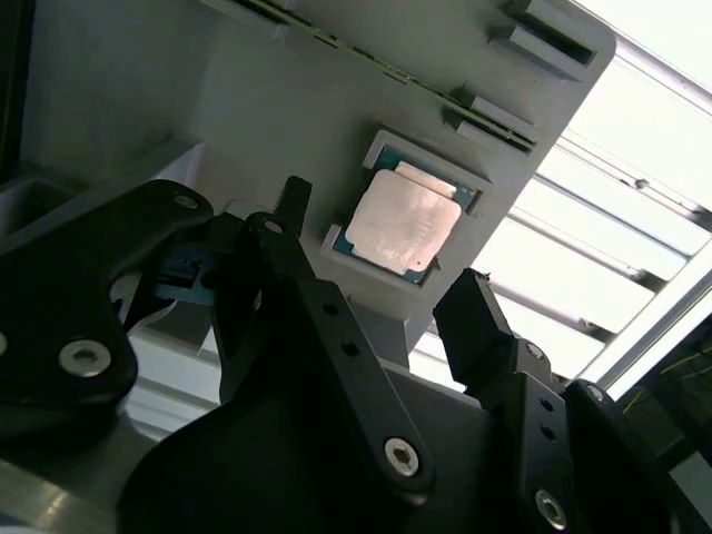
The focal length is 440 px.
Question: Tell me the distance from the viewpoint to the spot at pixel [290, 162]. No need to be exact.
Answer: 8 inches

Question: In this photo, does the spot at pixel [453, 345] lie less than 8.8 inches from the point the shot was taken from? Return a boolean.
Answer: true

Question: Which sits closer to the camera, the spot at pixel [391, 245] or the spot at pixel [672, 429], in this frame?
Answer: the spot at pixel [391, 245]

